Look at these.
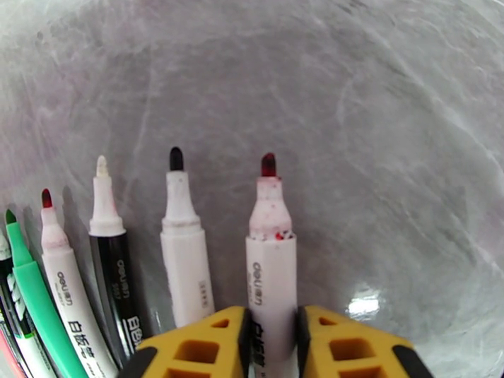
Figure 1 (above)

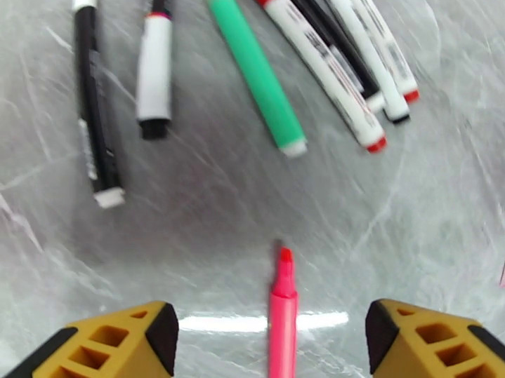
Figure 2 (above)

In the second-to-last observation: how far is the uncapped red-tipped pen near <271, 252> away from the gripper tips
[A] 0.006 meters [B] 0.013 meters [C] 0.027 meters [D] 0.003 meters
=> C
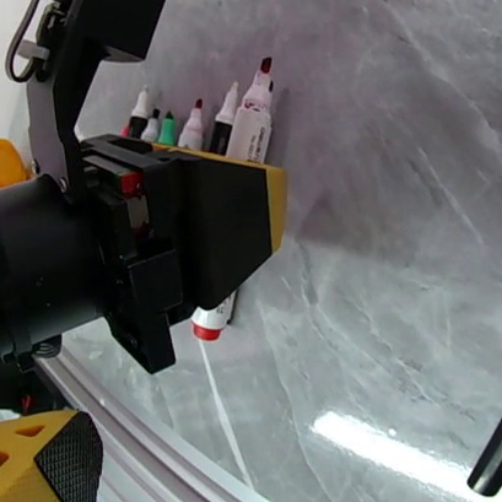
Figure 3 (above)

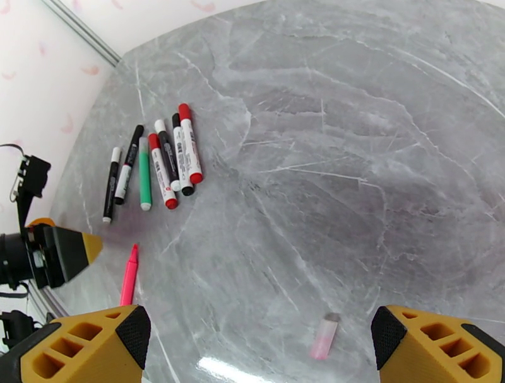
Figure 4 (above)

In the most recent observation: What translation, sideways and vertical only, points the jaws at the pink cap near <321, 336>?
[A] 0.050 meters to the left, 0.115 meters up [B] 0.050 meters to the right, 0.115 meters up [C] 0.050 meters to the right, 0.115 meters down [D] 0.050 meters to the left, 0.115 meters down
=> C
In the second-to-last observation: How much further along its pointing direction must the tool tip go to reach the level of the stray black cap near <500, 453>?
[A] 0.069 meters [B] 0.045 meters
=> B
